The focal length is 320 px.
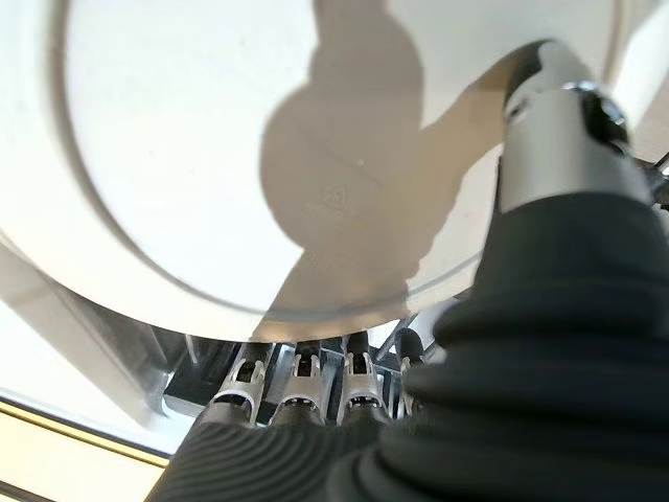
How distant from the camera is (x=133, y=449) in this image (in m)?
0.314

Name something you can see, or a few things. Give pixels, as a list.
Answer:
- plate [262,158]
